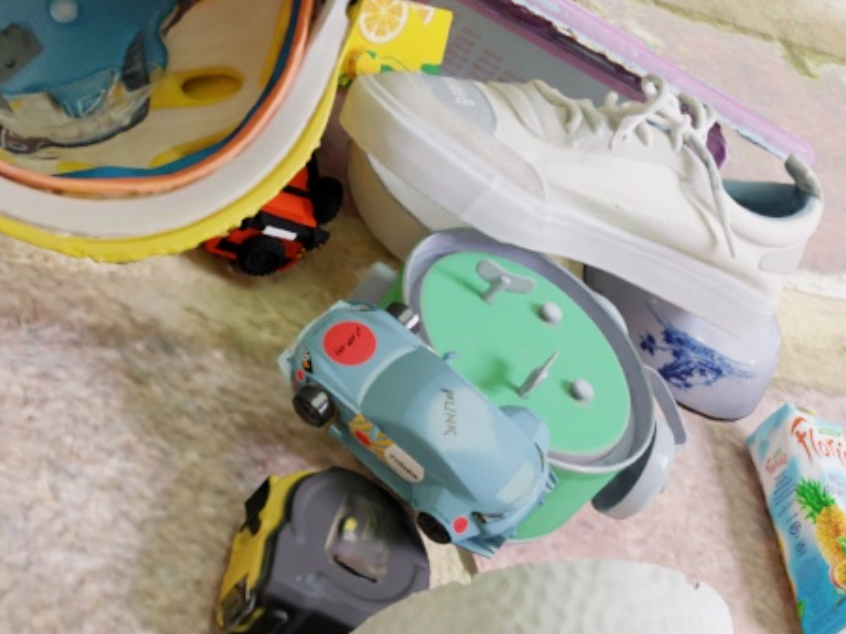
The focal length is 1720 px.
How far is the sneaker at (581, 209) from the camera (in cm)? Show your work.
Edges: (349, 87), (807, 246)
True span across the line of sight ≈ 21.1 cm
Span in the image = sqrt((807 - 349)^2 + (246 - 87)^2) = 485 px
Depth = focal length * true span / span in the image = 1720 * 21.1 / 485 = 74.8 cm
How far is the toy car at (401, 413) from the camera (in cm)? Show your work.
Edges: (298, 337), (530, 515)
True span across the line of sight ≈ 10.5 cm
Span in the image = sqrt((530 - 298)^2 + (515 - 337)^2) = 292 px
Depth = focal length * true span / span in the image = 1720 * 10.5 / 292 = 61.8 cm
